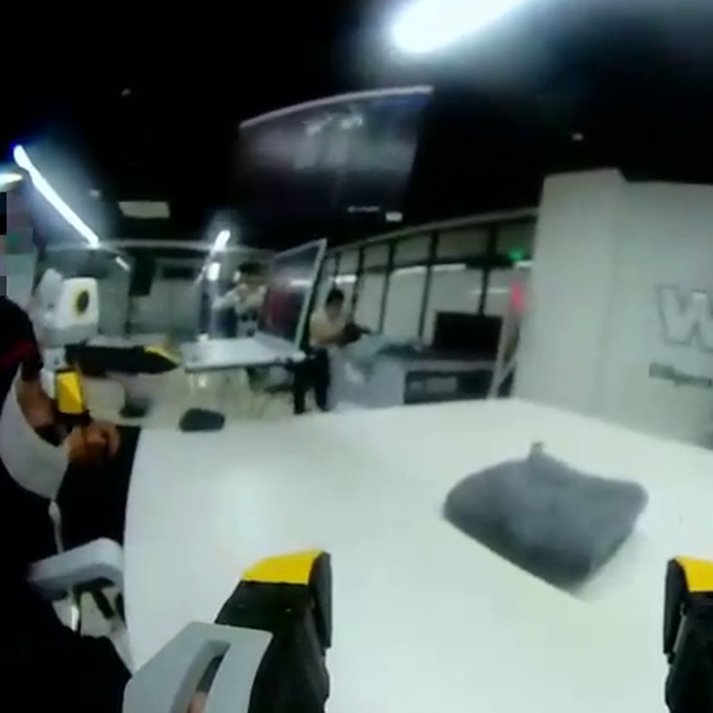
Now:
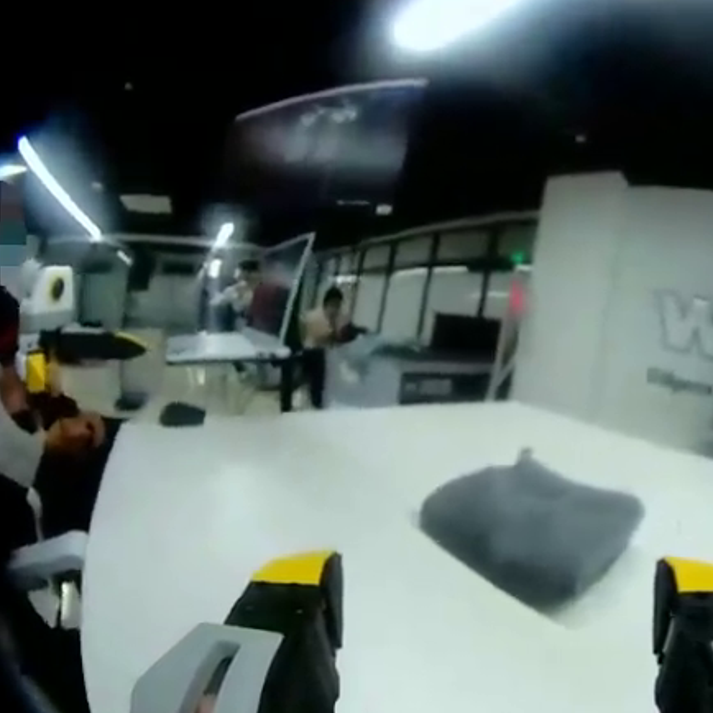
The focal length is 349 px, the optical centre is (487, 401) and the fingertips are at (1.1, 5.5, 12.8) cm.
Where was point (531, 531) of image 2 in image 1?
[548, 518]
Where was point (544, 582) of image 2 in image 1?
[561, 562]
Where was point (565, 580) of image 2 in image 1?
[579, 560]
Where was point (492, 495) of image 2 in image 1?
[510, 486]
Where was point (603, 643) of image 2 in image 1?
[613, 620]
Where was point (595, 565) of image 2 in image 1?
[605, 547]
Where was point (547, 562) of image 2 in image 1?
[563, 545]
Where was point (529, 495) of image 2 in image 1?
[545, 485]
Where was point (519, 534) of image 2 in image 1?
[538, 521]
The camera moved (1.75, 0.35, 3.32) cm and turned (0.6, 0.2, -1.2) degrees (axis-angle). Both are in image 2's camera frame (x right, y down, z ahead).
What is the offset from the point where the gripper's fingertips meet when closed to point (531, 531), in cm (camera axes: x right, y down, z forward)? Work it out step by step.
Same point in image 1: (548, 518)
Lens distortion: too large to triangulate
Depth ≈ 30.0 cm
Right of the camera ≈ 4.0 cm
Down from the camera ≈ 11.8 cm
From the fingertips = (right, down, depth) − fingertips = (4.0, 11.8, 30.0) − (1.1, 5.5, 12.8) = (2.9, 6.3, 17.2) cm
Between the fingers? no
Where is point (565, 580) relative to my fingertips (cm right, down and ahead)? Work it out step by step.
Same point in image 1: (579, 560)
Lens distortion: too large to triangulate
Depth ≈ 24.9 cm
Right of the camera ≈ 6.2 cm
Down from the camera ≈ 14.4 cm
From the fingertips = (right, down, depth) − fingertips = (6.2, 14.4, 24.9) − (1.1, 5.5, 12.8) = (5.1, 8.9, 12.1) cm
Between the fingers? no
